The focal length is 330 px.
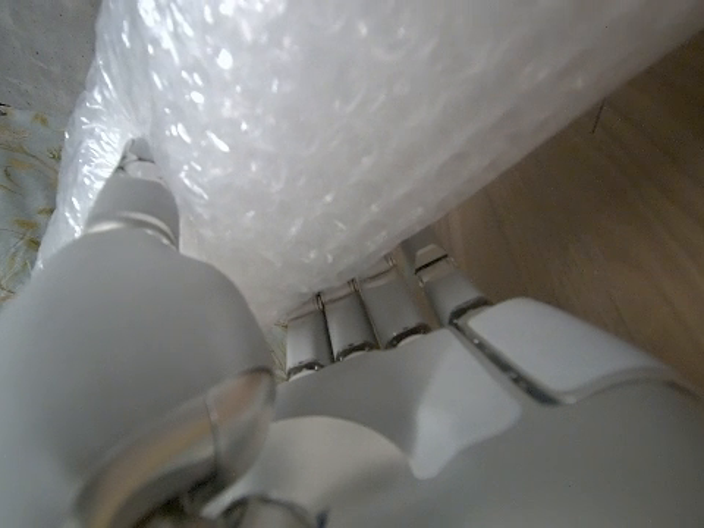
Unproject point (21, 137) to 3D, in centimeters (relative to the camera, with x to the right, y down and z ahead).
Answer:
(-75.8, -26.8, 67.1)

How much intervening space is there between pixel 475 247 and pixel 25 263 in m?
0.64

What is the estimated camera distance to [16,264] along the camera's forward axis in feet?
1.48

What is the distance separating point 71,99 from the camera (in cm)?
89.5

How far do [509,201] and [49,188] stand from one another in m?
0.80

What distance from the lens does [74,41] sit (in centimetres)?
79.4

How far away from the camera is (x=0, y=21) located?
30.56 inches

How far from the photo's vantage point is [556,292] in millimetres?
198

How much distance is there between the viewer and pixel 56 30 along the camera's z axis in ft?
2.56

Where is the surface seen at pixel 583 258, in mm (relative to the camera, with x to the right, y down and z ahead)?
(122, -2, 191)

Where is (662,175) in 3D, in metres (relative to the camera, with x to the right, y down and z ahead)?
(0.140, -0.037, 0.168)

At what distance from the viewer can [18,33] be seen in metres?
0.79

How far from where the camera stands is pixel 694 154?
15.9 centimetres

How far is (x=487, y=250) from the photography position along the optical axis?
269mm
